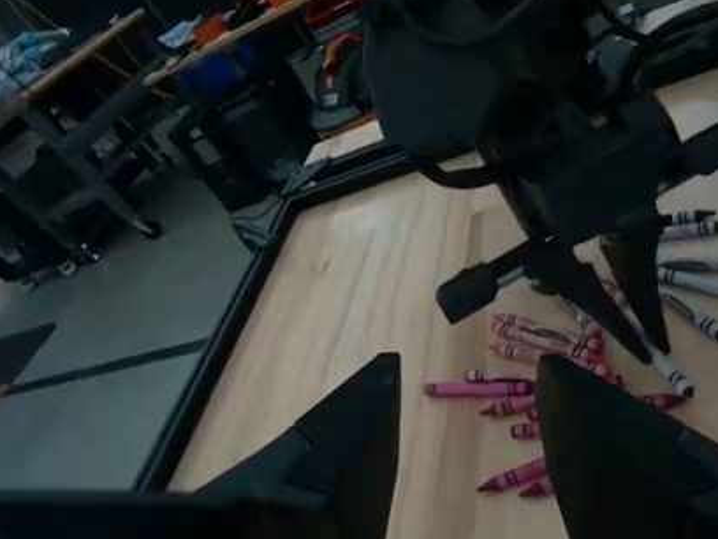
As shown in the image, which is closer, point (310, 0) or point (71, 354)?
point (310, 0)

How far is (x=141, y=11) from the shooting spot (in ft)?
11.937

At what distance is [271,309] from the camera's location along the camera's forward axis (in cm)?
60.1

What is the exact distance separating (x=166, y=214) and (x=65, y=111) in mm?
800

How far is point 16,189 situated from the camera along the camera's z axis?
3.583 m

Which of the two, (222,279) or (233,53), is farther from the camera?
(233,53)

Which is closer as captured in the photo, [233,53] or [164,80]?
[233,53]

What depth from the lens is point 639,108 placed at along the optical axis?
0.803ft

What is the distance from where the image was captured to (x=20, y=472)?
234.5cm

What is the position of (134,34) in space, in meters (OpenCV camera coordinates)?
(-1.361, -1.439, 3.683)

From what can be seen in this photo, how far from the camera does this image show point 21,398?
2.861m

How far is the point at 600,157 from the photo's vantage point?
0.239 meters

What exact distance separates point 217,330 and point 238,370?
0.060 metres

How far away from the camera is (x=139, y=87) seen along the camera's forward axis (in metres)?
3.644

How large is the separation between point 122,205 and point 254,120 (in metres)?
1.216

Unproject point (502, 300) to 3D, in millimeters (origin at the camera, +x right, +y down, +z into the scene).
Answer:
(111, 24, 431)

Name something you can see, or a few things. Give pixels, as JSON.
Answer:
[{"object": "crayons", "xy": [549, 342]}]

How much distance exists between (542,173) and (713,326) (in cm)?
15.3
